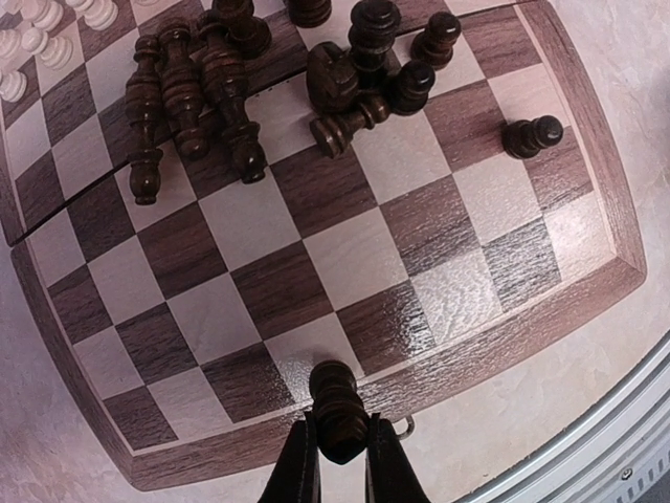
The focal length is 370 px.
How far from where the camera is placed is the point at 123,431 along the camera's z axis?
0.477 ft

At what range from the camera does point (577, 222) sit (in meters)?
0.13

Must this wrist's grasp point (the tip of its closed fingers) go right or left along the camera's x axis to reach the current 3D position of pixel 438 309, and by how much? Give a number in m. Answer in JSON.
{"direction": "right", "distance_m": 0.038}

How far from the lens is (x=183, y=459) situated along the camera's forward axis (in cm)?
14.7

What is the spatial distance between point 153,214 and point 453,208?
4.58 inches

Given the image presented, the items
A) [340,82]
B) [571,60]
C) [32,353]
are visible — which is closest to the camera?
[340,82]

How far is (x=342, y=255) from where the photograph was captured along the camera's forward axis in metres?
0.14

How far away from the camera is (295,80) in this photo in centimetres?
12.8

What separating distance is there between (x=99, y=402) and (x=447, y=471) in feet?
0.60

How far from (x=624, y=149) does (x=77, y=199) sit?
0.27 m

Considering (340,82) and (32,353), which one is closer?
(340,82)

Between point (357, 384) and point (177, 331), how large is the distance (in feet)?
0.25

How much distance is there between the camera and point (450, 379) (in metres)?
0.14

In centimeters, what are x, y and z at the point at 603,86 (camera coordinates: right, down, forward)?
(14.5, -9.0, 15.0)

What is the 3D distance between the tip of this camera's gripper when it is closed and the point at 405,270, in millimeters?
65

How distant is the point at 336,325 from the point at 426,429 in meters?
0.08

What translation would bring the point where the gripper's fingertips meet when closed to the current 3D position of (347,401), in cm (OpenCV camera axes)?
(0.2, -0.9, 0.3)

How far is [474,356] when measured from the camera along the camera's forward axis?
0.14 meters

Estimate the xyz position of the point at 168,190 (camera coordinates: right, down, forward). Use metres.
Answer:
(-0.066, -0.024, 0.133)

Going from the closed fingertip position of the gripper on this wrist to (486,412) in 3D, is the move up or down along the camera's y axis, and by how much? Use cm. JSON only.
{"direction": "down", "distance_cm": 3.2}

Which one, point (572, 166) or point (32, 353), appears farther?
point (32, 353)

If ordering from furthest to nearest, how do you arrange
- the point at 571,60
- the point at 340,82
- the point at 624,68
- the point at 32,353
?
the point at 32,353 → the point at 624,68 → the point at 571,60 → the point at 340,82

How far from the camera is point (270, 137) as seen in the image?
0.13 metres

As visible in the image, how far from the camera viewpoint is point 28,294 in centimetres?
13.8

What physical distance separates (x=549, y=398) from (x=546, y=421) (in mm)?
16

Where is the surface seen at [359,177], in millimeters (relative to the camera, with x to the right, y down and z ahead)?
(9, -27, 132)

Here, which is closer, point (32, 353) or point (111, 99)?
point (111, 99)
